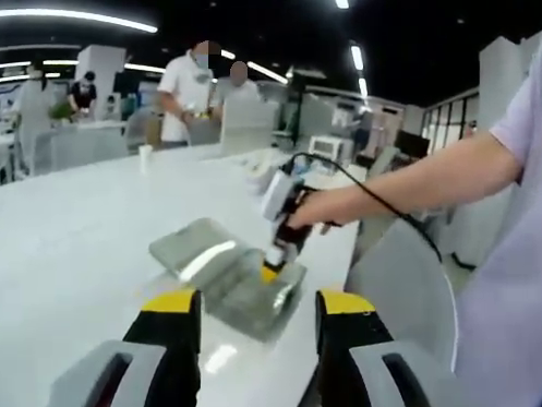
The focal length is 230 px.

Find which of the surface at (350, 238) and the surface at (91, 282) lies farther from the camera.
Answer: The surface at (350, 238)
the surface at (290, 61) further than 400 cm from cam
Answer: Yep
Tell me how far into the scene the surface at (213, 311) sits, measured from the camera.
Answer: 33.6 cm
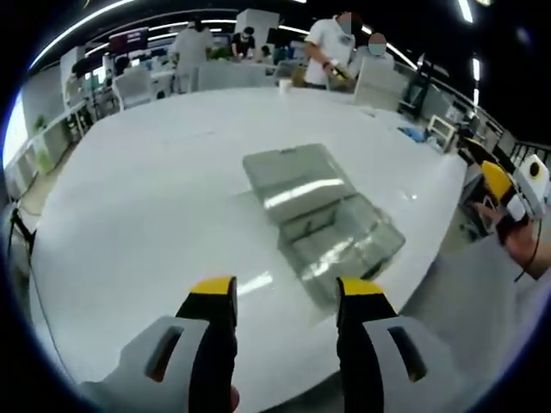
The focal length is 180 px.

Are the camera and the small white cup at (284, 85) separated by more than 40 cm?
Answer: Yep
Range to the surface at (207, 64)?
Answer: 79.8 cm
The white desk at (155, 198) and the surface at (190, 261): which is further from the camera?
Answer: The white desk at (155, 198)
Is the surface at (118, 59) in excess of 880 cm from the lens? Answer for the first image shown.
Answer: Nope
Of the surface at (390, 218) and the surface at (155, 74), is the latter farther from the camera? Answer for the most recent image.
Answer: Yep
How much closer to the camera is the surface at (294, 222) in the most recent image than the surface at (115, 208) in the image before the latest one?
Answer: 32.4 cm
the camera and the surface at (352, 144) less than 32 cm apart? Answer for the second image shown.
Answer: Nope
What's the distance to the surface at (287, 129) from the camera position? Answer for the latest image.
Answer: 54.0 cm
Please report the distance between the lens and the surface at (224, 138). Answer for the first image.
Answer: 130.4 cm
